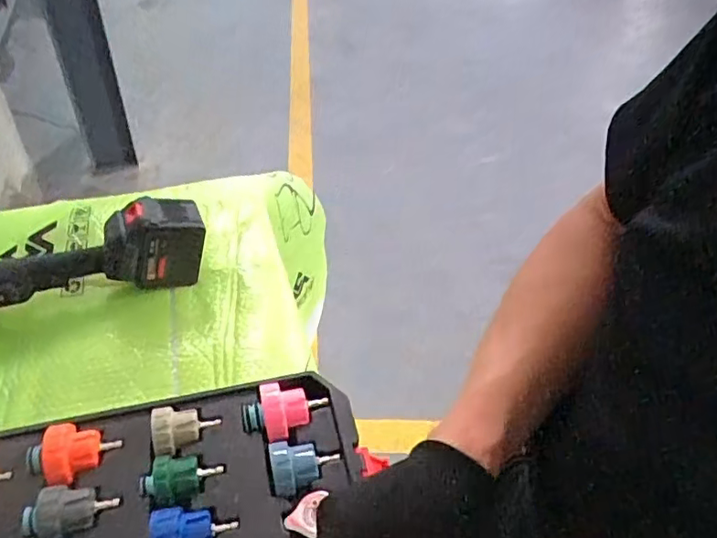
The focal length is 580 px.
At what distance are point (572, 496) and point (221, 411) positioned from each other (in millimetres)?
355

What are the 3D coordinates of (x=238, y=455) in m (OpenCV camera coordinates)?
(-0.122, 0.188, 0.575)

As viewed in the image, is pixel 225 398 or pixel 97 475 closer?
pixel 97 475

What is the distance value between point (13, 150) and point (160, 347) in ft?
5.574

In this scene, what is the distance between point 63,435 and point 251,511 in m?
0.205

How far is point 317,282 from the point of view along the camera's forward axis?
1.421 m

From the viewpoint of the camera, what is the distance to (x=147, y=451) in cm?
57.4

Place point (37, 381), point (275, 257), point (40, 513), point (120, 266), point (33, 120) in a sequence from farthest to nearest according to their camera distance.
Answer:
point (33, 120) > point (275, 257) > point (120, 266) > point (37, 381) > point (40, 513)

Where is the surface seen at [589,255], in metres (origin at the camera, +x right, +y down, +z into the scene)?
(0.175, -0.010, 0.456)

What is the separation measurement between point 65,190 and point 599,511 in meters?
2.510

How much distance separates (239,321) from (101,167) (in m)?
1.915

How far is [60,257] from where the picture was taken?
749mm

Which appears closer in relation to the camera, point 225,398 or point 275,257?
point 225,398

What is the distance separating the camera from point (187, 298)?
82.4 centimetres

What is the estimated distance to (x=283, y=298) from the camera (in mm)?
833

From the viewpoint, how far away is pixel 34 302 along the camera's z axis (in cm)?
75.2

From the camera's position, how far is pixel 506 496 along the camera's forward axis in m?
0.389

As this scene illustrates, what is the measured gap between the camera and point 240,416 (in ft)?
1.970

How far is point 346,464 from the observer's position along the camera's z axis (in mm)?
569

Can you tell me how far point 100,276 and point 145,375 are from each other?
6.95 inches

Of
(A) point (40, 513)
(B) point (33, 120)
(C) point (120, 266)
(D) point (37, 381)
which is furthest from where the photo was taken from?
(B) point (33, 120)

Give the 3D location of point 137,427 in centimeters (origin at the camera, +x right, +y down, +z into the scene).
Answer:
(-23.3, 16.7, 59.3)

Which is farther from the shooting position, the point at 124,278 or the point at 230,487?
the point at 124,278
